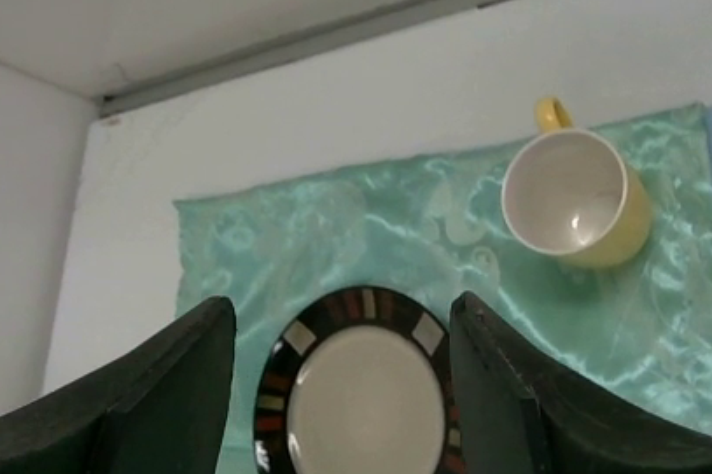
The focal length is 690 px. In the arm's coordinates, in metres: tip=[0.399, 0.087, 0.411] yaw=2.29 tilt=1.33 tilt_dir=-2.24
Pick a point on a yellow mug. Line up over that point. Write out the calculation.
Yellow mug: pixel (578, 205)
Where the gripper would land: (707, 429)
Gap right in the image ≈ -0.050 m
Gap up in the image ≈ 0.150 m
Image right, in the arm's axes = (cos(yaw), sin(yaw)) = (cos(2.29), sin(2.29)) = (-0.659, 0.752)
Image up, in the arm's axes = (-sin(yaw), cos(yaw)) = (-0.752, -0.659)
Move = gap right × image right + gap up × image up = -0.050 × (-0.659, 0.752) + 0.150 × (-0.752, -0.659) = (-0.080, -0.136) m
Goal = tip + move = (0.399, 0.087) + (-0.080, -0.136) = (0.319, -0.049) m
Distance to move = √((-0.080)² + (-0.136)²) = 0.158 m
Lined up before the move (within 0.02 m)? 0.158 ≥ 0.02, so no
